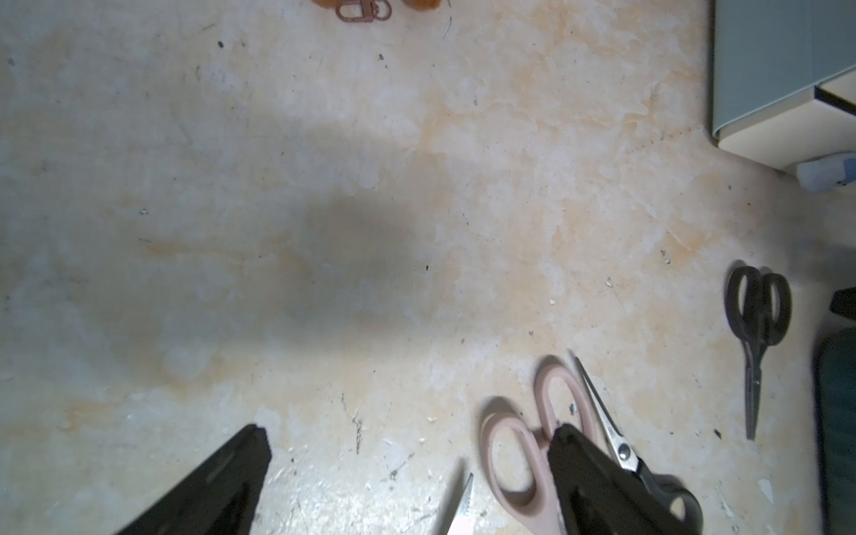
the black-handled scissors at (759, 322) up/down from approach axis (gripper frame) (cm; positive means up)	-4.6
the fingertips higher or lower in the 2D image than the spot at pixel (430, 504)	higher
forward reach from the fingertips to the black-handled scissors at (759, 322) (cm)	11.9
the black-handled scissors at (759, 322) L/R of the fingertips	right
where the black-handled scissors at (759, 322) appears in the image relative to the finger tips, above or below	above
